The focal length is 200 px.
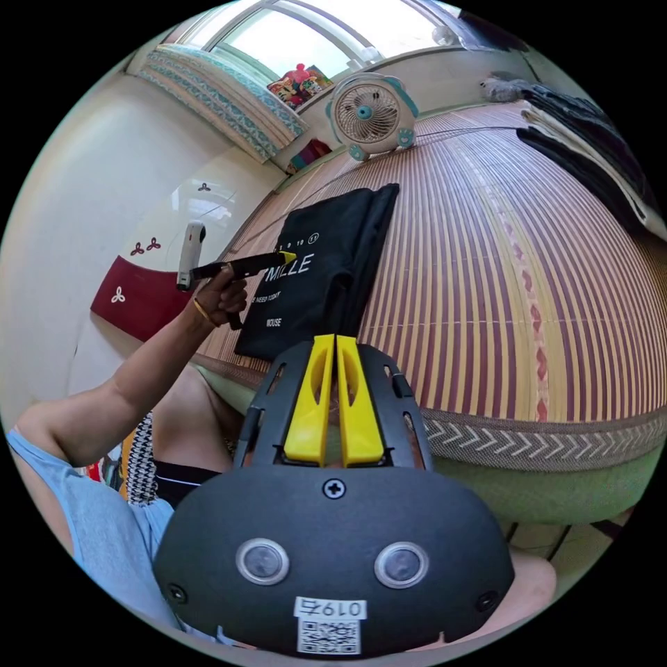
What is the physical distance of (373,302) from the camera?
35.1 cm

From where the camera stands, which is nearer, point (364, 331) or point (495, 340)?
point (495, 340)

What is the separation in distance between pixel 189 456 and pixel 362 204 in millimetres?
965

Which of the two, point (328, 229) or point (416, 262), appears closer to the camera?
point (416, 262)

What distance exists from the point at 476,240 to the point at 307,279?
368 mm

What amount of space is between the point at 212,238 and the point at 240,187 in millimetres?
817

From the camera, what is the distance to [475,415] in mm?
178

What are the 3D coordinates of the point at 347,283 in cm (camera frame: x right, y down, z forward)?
(2.1, -9.9, 35.4)

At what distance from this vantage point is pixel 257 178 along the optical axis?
6.304 ft

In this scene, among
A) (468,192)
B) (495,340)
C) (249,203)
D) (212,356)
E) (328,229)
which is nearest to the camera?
(495,340)

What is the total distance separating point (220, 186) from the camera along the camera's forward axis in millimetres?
1614

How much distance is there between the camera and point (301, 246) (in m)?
0.550

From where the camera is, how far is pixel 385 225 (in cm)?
41.9

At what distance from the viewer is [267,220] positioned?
58.22 inches

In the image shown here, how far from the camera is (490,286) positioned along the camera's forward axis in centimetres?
22.1

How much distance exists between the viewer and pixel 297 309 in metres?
0.426

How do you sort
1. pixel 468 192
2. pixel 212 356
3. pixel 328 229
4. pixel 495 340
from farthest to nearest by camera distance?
1. pixel 212 356
2. pixel 328 229
3. pixel 468 192
4. pixel 495 340

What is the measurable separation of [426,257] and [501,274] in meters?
0.136

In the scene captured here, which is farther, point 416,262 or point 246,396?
point 246,396

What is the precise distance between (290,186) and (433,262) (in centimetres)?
232.5

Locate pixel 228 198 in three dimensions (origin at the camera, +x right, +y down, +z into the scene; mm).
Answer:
(-1220, -1569, 1691)

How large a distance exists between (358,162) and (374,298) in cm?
105.5

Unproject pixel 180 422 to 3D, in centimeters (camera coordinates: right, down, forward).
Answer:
(-58.1, 31.6, 55.3)
